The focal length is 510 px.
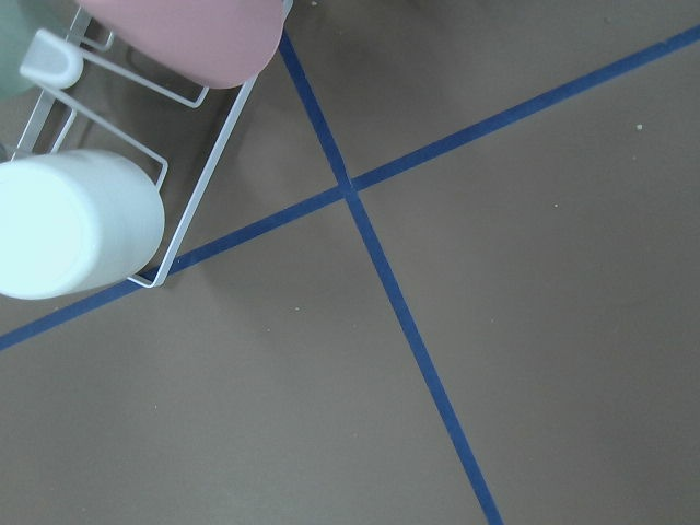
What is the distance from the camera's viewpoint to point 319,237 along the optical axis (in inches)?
14.06

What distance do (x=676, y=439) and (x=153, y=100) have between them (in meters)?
0.434

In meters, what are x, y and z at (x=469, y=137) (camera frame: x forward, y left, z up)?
(0.349, -0.082, 0.088)

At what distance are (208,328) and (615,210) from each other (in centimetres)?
29.4

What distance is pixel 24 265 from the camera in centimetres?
20.7

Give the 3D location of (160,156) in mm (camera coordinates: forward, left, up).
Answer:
(350, 131, 75)

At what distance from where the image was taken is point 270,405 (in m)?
0.364

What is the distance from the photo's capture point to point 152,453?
37.0 cm

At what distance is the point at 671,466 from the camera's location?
35.0 centimetres

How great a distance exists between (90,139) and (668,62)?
1.323ft

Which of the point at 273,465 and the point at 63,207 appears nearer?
the point at 63,207

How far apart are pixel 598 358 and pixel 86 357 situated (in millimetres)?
363

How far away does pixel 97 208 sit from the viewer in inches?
8.47

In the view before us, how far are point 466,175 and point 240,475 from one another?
267 millimetres

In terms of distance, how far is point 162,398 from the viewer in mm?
368

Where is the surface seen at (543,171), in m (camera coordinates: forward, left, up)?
(0.347, -0.131, 0.064)

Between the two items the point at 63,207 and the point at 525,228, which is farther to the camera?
the point at 525,228

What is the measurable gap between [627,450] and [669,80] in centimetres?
25.4

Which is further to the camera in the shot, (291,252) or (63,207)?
(291,252)

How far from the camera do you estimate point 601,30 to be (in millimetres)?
342

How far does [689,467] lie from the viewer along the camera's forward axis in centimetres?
35.0
